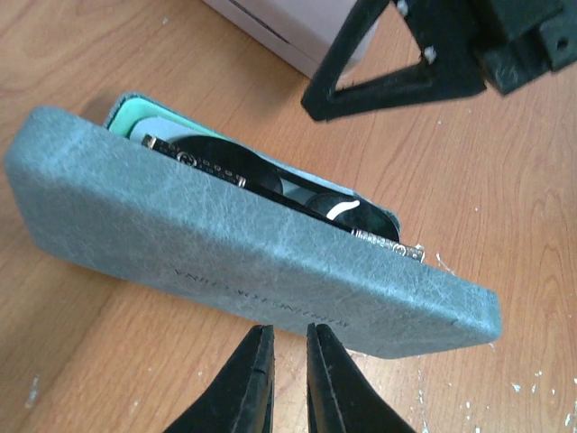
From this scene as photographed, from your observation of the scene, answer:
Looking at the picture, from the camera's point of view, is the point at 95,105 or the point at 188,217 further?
the point at 95,105

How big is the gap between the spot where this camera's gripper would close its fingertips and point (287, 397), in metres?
0.09

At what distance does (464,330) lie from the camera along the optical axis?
0.12m

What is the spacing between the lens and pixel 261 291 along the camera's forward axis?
0.12 m

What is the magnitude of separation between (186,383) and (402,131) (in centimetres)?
21.7

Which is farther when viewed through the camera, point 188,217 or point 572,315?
point 572,315

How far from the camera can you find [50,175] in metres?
0.08

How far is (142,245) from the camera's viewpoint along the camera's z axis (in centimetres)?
9.9

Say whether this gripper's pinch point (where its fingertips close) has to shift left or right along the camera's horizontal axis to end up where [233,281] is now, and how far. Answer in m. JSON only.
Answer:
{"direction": "left", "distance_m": 0.018}

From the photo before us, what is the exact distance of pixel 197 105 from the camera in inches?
7.60

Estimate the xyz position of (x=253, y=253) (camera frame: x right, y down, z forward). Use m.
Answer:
(-0.008, 0.010, 0.093)

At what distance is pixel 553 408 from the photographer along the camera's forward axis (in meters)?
0.24

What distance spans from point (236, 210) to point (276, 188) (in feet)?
0.26

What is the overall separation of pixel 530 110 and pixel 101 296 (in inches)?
16.40

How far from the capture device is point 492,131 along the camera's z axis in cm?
31.5

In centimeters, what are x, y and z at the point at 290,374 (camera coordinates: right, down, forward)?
(0.3, 7.6, 16.9)

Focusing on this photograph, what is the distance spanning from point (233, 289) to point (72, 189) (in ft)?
0.19

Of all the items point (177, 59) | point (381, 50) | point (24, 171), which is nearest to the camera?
point (24, 171)

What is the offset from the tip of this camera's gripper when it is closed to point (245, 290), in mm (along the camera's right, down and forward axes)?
(-15, -11, 22)

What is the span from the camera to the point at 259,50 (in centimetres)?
22.5

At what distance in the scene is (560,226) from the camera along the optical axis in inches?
12.38

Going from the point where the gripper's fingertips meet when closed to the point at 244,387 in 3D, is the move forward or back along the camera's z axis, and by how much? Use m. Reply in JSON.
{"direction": "back", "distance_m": 0.033}

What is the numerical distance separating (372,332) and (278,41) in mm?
180

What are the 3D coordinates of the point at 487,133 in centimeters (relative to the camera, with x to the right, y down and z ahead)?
(17.9, -7.4, 31.0)

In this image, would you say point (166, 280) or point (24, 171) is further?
point (166, 280)

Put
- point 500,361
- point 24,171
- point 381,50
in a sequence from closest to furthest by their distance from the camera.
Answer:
1. point 24,171
2. point 500,361
3. point 381,50
